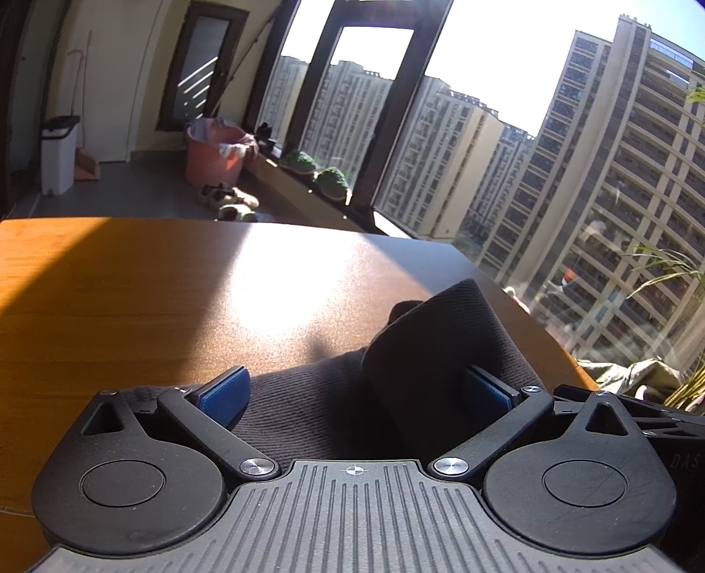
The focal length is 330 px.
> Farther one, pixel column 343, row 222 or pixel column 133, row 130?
pixel column 133, row 130
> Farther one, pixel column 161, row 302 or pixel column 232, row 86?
pixel column 232, row 86
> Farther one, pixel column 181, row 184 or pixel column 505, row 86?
pixel column 181, row 184
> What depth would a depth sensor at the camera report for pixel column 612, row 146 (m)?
0.75
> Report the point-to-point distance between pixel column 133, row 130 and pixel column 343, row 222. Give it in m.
1.66
